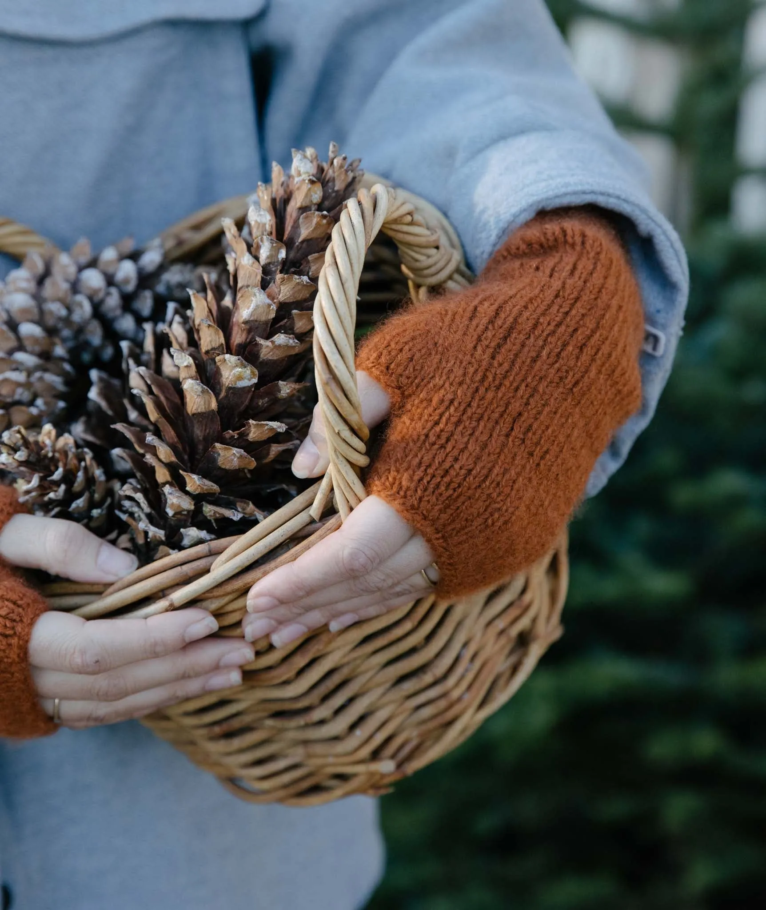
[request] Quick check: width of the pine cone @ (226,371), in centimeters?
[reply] 7.1 cm wide.
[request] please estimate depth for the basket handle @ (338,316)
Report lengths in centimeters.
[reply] I'd say 42.4 cm.
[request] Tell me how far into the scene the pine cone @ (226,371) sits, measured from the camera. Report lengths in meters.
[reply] Approximately 0.459 m.
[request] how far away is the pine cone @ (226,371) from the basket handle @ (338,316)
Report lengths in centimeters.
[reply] Around 5.5 cm, point to point.
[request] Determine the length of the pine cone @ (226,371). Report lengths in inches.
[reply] It measures roughly 6.4 in.
